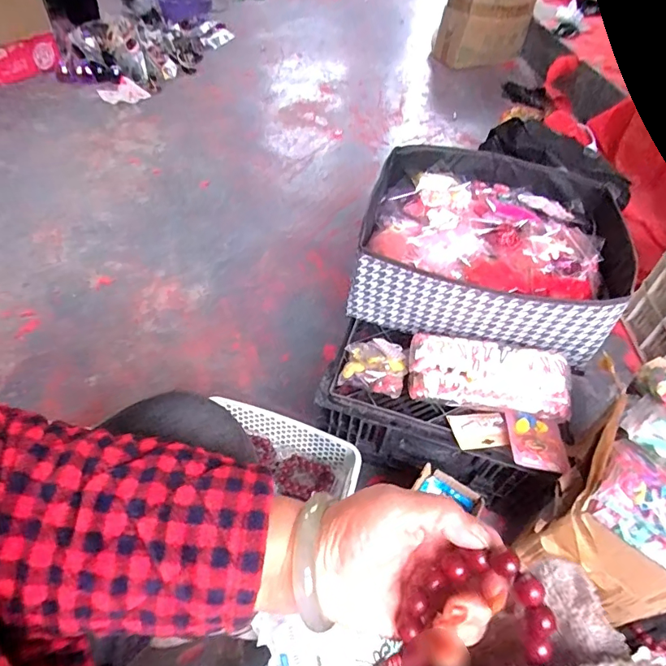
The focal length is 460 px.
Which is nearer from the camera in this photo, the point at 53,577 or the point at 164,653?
the point at 53,577

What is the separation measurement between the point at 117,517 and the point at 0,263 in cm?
117.8

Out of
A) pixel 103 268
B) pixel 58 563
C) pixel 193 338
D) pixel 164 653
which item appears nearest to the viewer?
pixel 58 563

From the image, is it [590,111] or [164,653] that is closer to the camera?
[164,653]

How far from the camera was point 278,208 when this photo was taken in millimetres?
1326

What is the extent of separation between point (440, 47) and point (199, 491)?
7.623 ft

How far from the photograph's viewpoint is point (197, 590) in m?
0.250

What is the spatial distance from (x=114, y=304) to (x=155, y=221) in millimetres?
285

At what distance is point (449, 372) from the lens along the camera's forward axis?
2.209 feet

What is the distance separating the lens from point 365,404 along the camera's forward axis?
0.712 m

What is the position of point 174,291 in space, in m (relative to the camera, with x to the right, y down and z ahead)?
(-0.375, -0.099, 1.090)

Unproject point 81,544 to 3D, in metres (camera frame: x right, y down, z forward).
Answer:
(-0.136, 0.114, 0.249)

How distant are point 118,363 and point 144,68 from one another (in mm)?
1364

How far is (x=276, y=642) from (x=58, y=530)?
44.6cm

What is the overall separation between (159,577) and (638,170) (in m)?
1.765

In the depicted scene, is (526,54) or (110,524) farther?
(526,54)

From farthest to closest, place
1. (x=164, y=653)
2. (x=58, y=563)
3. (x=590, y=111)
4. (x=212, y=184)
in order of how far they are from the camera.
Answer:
(x=590, y=111)
(x=212, y=184)
(x=164, y=653)
(x=58, y=563)

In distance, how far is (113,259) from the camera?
1.161 metres

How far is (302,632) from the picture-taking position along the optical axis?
58.1 cm

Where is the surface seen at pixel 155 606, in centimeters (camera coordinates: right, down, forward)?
(-9.7, 15.0, 25.2)

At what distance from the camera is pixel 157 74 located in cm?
179.8

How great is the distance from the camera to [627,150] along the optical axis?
5.068 feet

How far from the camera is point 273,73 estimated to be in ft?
6.290
